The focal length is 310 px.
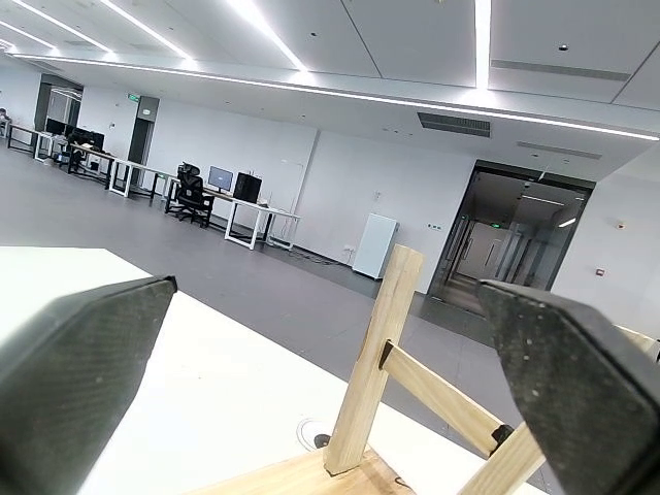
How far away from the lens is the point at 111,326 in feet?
0.214

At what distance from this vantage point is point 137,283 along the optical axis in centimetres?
7.9

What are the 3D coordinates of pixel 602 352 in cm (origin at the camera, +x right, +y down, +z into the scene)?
(4.7, 1.5, 5.3)

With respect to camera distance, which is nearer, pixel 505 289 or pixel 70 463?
pixel 70 463

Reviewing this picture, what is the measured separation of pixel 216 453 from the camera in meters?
0.278

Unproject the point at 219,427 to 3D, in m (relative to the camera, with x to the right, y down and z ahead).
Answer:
(-0.108, 0.160, 0.309)

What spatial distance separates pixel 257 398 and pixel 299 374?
0.302 feet

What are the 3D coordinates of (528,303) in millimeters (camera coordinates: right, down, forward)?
(46, 9, 72)

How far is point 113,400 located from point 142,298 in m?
0.023

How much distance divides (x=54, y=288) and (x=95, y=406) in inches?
21.82

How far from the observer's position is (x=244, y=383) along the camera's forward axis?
15.50 inches

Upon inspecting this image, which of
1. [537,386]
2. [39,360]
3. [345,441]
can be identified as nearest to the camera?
[39,360]

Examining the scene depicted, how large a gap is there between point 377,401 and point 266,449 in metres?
0.116

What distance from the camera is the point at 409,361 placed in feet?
0.856

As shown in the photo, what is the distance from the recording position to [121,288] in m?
0.071

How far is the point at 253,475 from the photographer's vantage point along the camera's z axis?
261 mm

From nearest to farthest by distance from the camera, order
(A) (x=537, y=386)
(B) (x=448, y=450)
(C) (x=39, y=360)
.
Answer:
(C) (x=39, y=360) < (A) (x=537, y=386) < (B) (x=448, y=450)

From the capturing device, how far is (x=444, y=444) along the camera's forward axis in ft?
1.327

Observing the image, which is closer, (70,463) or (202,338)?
(70,463)

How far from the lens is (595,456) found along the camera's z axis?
0.055 meters

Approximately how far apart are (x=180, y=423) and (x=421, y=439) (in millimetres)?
285

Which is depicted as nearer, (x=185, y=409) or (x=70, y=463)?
(x=70, y=463)

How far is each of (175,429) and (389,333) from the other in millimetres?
217
